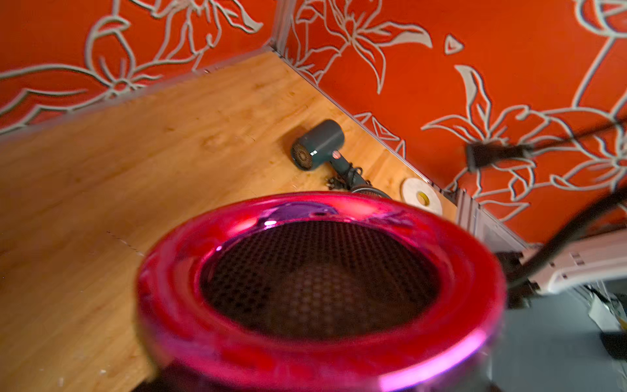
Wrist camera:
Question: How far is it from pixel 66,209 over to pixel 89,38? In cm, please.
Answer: Approximately 25.0 cm.

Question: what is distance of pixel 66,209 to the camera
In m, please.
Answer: Pixel 66,209 sits about 0.299 m away.

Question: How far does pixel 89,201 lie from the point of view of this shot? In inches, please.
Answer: 12.3 in or so.

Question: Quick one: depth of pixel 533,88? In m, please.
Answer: Approximately 0.479 m.

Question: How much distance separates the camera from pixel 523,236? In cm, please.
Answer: Around 67.0 cm.

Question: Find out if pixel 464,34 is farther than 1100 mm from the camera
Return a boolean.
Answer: False

